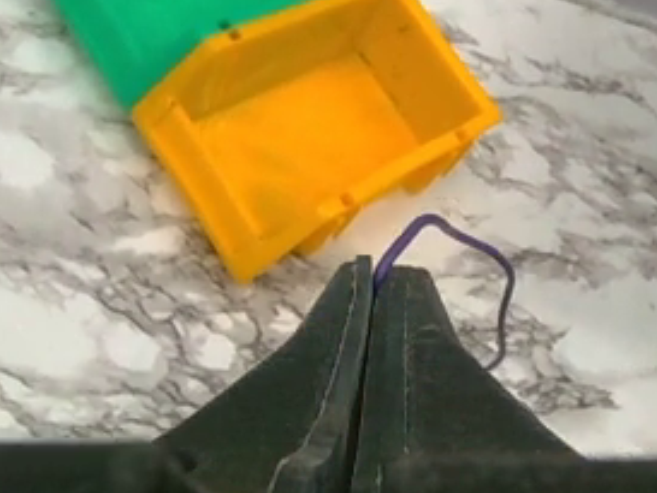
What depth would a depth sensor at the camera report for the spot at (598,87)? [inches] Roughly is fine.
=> 28
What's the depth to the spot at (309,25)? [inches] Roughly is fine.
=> 22
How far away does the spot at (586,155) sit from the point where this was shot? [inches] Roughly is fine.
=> 26
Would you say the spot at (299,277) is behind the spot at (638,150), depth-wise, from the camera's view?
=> No.
